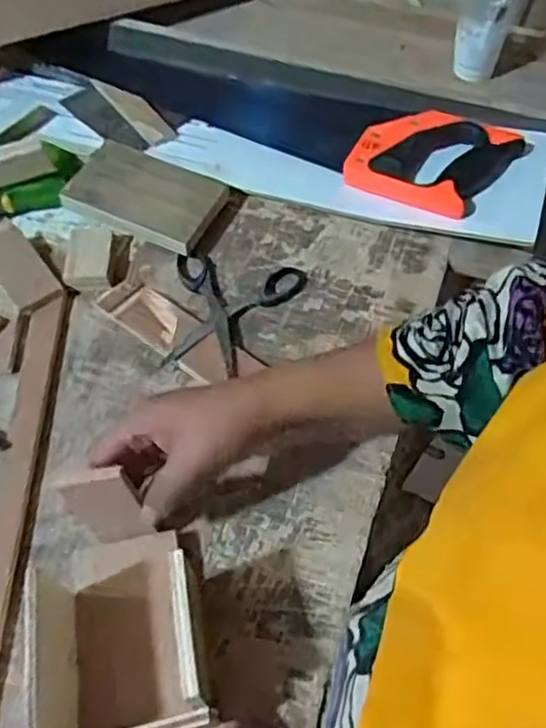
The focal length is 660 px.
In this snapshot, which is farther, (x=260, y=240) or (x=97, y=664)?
(x=260, y=240)

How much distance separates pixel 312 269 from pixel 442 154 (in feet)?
0.586

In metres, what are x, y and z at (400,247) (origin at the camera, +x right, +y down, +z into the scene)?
(0.123, -0.110, 0.612)

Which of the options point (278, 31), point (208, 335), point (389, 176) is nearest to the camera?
point (208, 335)

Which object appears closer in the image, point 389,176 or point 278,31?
point 389,176

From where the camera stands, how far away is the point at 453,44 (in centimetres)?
71.5

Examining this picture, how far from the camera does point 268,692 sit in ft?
1.373

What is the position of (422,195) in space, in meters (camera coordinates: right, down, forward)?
(0.143, -0.157, 0.605)

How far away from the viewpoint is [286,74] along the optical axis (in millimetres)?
710

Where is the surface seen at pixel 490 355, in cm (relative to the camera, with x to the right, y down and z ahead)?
(13.2, -0.5, 38.1)

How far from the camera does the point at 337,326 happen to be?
568 mm

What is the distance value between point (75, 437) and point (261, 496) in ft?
0.492

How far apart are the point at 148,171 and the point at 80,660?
0.425 meters

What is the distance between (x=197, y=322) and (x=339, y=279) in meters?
0.132

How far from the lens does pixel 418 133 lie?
637 mm

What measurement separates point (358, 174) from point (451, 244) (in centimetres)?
11.1

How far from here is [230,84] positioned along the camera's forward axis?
731mm

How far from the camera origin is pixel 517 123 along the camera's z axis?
650 millimetres

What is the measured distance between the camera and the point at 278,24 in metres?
0.766

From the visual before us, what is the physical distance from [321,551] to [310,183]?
35.6 centimetres

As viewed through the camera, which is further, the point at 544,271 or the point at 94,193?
the point at 94,193

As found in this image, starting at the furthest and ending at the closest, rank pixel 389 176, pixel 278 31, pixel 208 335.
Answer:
pixel 278 31 → pixel 389 176 → pixel 208 335

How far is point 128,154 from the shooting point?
643 mm
